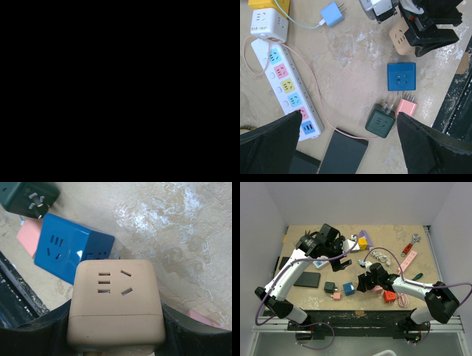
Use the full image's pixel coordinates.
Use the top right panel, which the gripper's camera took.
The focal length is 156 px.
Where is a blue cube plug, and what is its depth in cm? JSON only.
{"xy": [401, 76], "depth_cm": 33.0}
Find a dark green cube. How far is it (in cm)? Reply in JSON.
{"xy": [380, 121], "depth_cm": 36.0}
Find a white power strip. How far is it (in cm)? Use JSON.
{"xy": [288, 90], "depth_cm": 41.7}
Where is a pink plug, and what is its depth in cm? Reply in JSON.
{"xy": [406, 107], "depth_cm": 37.2}
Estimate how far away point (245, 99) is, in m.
0.484
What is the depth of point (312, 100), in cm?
44.4
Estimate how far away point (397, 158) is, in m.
0.432
